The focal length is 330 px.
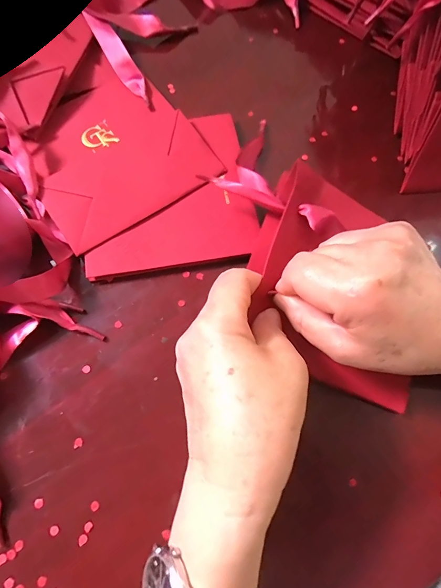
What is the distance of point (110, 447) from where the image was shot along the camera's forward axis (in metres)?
0.23

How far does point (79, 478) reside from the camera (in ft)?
0.72

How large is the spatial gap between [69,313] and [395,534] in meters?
0.29

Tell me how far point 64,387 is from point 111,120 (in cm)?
23.1

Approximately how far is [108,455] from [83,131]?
0.27m

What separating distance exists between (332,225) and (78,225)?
0.19 metres

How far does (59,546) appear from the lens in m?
0.21

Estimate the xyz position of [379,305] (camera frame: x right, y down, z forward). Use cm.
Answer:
(7.6, 0.6, 15.8)

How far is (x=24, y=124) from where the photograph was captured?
0.28 metres

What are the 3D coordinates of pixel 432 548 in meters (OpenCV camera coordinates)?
(0.147, 0.177, 0.229)

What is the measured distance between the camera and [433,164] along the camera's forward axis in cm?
27.1

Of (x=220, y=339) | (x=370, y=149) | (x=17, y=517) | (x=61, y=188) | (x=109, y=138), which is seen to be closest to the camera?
(x=220, y=339)

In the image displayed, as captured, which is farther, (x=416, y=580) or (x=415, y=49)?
(x=415, y=49)

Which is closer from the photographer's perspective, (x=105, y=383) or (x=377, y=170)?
(x=105, y=383)

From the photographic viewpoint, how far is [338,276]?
16.6 centimetres

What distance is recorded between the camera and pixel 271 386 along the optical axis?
0.15 m

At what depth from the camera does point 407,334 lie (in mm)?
164

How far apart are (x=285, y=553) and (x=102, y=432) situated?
15.0 centimetres

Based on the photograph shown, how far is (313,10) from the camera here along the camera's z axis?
0.36 meters

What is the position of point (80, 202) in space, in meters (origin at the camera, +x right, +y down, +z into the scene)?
(-0.111, -0.072, 0.261)

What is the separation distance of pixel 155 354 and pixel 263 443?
0.12 meters

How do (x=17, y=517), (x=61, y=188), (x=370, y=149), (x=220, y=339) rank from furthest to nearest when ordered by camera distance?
(x=370, y=149) > (x=61, y=188) > (x=17, y=517) > (x=220, y=339)

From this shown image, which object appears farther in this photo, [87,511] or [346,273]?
[87,511]
